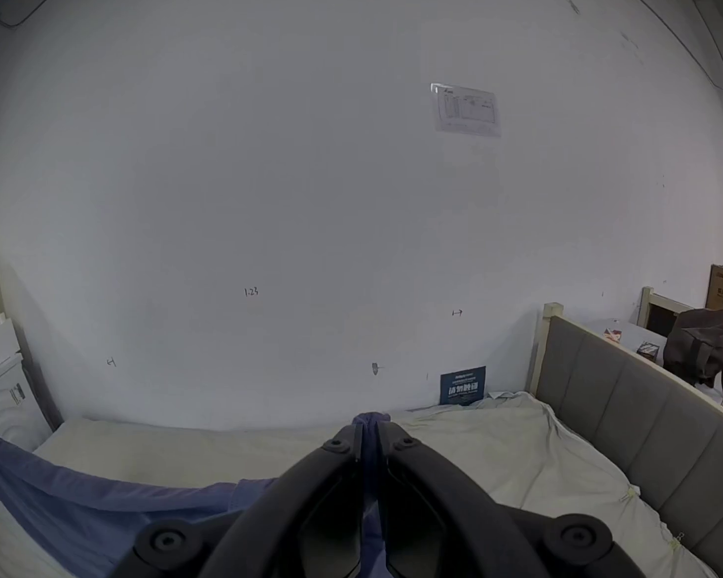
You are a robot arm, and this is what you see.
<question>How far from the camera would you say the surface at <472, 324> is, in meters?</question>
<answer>around 0.867 m</answer>
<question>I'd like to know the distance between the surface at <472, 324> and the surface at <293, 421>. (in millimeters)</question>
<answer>around 683 mm</answer>
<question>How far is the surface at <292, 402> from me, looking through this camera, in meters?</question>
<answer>around 0.849 m</answer>
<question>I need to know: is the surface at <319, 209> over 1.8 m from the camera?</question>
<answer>no</answer>
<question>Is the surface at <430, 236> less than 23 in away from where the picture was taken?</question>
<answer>no</answer>
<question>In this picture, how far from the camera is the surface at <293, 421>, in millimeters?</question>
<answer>around 862 mm</answer>
